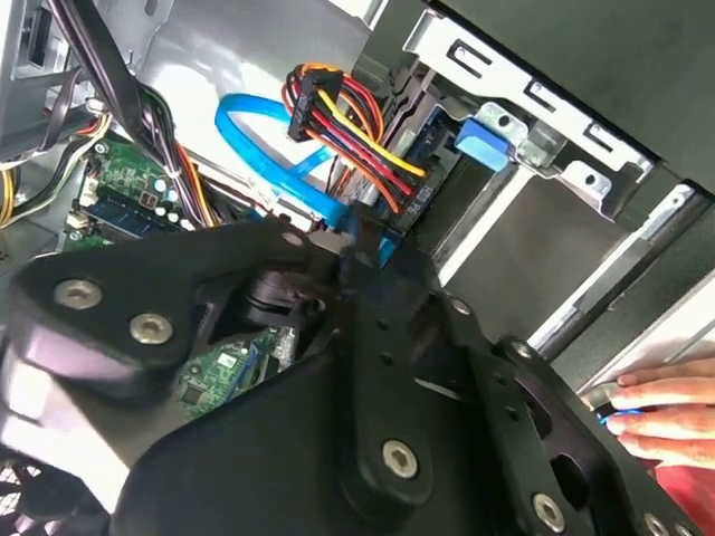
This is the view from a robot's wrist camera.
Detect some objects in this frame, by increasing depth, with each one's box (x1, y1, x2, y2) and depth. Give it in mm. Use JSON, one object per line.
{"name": "black cable bundle", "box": [48, 0, 218, 227], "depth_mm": 211}
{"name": "black cable bundle", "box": [13, 138, 87, 216], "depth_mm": 278}
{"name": "green circuit board", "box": [61, 140, 277, 418], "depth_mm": 380}

